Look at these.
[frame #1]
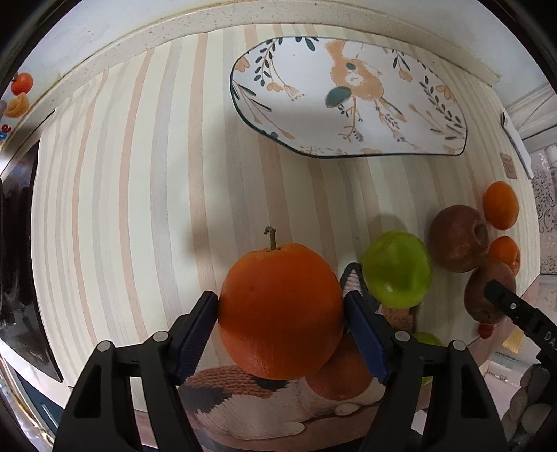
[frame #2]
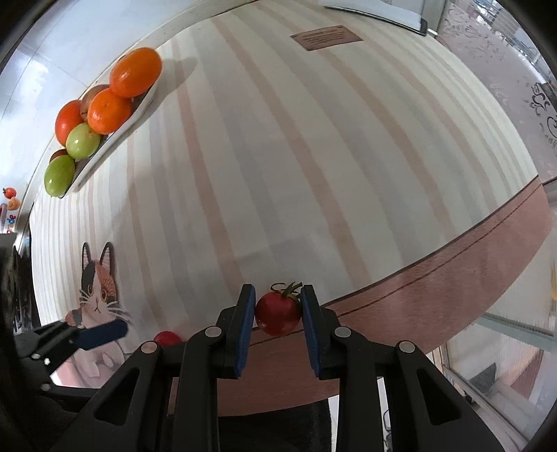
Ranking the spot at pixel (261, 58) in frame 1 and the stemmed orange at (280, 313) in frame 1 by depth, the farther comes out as the spot at pixel (261, 58) in frame 1.
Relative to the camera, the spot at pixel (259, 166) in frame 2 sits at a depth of 162 mm.
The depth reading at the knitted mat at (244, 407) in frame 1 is 158 mm.
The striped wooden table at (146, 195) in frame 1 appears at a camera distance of 164 mm.
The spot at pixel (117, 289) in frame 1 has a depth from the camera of 157 mm.
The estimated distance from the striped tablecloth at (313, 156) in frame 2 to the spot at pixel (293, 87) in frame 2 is 80 mm.
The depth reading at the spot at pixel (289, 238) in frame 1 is 169 mm.
